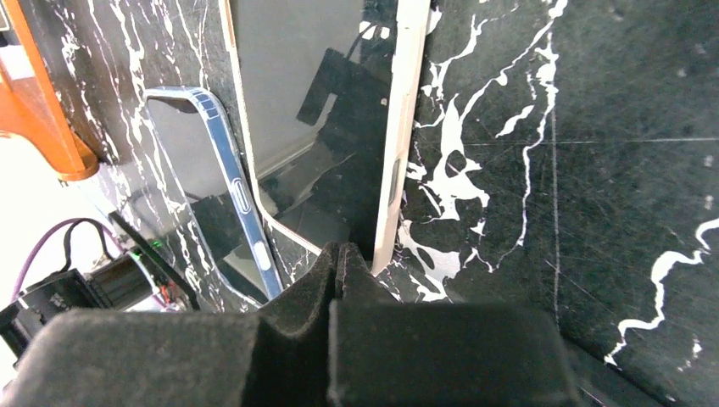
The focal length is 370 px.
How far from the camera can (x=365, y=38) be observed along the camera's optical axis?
0.10 m

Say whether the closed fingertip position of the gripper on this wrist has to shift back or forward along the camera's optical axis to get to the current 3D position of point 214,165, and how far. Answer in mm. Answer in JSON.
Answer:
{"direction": "forward", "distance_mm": 45}

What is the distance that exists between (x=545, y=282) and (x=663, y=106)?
0.190ft

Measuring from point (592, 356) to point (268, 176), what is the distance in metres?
0.14

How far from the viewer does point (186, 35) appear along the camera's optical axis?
177mm

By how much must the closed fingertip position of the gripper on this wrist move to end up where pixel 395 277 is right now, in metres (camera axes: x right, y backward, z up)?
(0.023, -0.009, -0.013)

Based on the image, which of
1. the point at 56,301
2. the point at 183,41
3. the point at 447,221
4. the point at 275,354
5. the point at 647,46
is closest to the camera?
the point at 275,354

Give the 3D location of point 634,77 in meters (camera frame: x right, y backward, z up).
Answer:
(0.057, -0.076, 0.027)

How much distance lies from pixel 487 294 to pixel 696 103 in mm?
80

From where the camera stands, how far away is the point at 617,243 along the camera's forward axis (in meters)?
0.09

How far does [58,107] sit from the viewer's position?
33.1 centimetres

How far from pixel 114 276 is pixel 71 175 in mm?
127

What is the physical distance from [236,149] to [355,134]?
0.09 m

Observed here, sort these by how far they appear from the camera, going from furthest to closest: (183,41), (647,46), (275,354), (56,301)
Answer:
(56,301) → (183,41) → (647,46) → (275,354)

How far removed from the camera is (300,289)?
9.4 cm

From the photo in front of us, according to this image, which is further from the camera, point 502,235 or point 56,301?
point 56,301

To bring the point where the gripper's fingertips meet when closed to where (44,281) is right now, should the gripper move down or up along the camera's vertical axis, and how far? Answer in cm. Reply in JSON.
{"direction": "down", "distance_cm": 6.2}

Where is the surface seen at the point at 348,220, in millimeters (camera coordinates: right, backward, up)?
(-5, -145, -5)

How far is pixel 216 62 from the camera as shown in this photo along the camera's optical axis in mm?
170

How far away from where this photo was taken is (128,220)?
45.5 cm

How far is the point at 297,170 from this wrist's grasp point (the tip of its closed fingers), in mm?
38

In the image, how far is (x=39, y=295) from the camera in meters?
0.38

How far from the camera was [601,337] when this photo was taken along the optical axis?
0.354 feet

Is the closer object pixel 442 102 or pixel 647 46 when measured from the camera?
pixel 647 46

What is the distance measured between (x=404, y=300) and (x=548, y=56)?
111mm

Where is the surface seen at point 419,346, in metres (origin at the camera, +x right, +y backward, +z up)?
(0.005, -0.032, -0.012)
